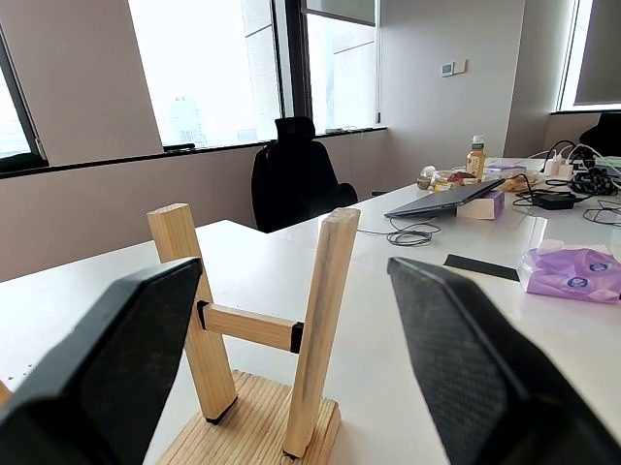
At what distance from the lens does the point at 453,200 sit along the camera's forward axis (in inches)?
32.16

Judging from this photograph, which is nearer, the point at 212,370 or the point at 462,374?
the point at 462,374

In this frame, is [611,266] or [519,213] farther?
[519,213]

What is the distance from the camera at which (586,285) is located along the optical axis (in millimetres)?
447

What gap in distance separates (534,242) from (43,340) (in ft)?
3.242

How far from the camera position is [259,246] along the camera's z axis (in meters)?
0.790

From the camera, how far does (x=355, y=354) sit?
1.318 ft

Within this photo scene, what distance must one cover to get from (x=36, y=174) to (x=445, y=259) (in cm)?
151.7

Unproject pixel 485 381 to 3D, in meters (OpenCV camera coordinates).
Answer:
(0.035, 0.025, 0.056)

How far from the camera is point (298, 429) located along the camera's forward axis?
243 mm

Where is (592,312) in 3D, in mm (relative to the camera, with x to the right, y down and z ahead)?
(431, 94, 435)

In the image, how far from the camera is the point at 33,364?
0.430 metres

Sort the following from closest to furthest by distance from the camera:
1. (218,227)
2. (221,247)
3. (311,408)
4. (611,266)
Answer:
(311,408) → (611,266) → (221,247) → (218,227)

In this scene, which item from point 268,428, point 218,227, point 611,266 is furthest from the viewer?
point 218,227

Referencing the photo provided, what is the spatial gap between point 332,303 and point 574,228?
85.0cm

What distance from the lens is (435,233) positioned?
0.767 m

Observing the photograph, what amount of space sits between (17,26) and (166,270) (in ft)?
5.365

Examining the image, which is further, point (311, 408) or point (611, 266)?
point (611, 266)

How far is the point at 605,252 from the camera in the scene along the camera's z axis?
1.485ft

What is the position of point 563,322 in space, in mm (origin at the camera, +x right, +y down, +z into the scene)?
(375, 105, 423)

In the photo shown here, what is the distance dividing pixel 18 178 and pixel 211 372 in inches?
55.08

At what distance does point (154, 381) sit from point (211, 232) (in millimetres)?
903

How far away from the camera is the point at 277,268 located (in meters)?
0.658
